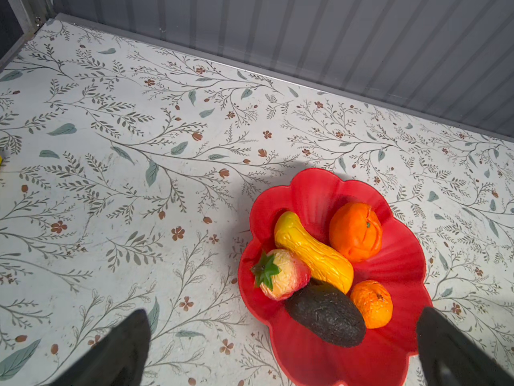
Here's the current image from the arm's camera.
Which way should you move, and how far in each direction, so you point directly at the red flower-shaped fruit bowl at (369, 366)?
Answer:
right: 0.097m, then down: 0.227m
Report fingertip-to-yellow squash at (328, 265) range.
Answer:
0.250m
What distance is the dark avocado at (318, 305) from the robot's fingertips?
Answer:
0.229m
how far till the fingertips are even with the red flower-shaped fruit bowl at (369, 366)
Answer:
0.112m
